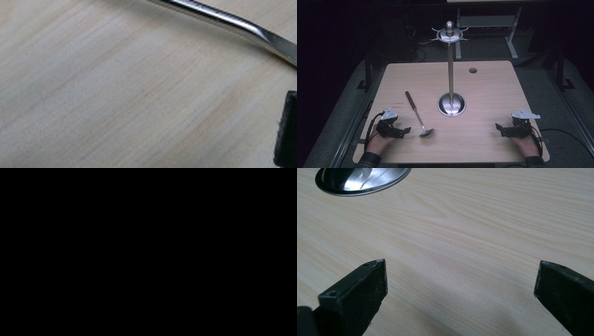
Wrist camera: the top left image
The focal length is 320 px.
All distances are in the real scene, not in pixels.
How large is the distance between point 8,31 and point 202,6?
0.292 ft

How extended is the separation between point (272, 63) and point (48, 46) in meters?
0.101

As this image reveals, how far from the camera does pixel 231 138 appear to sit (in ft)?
0.446

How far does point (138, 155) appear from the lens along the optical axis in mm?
124

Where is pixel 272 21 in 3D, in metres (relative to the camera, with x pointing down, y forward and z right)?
(-0.030, 0.169, 0.059)

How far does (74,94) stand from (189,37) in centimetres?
6.0

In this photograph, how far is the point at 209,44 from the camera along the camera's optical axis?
15.5cm

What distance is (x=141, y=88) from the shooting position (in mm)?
137

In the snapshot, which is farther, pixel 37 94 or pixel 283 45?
pixel 283 45

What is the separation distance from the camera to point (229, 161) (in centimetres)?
13.2

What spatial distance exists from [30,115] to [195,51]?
78 mm

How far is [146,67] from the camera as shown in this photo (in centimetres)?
14.2

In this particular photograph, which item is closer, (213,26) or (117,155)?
(117,155)

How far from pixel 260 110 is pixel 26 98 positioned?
0.319 feet

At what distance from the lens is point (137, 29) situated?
0.492ft

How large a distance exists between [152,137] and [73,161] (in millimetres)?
32

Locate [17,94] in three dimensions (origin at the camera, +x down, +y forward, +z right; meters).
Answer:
(0.004, 0.123, -0.053)

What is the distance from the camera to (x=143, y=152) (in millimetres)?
125

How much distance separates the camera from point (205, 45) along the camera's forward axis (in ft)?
0.506

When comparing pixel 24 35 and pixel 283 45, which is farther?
pixel 283 45

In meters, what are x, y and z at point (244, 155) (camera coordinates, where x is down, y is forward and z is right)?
(0.028, 0.134, 0.036)
